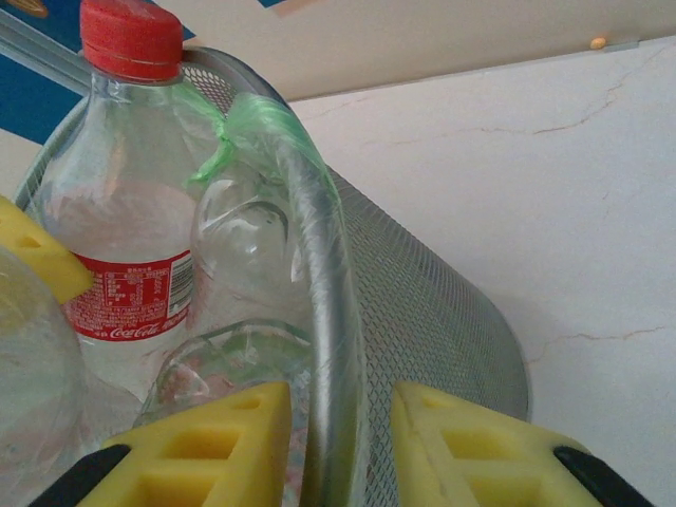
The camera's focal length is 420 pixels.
- end effector to the red-capped bottle at x=127, y=243 axial (cm): 7.1
- offset from gripper axis to the red-capped bottle at x=127, y=243 (cm; count right and up as positive): -8.1, 0.6
- TCP line-up move for the green liner knot at x=254, y=121 (cm; count right and up as positive): -2.5, 5.3
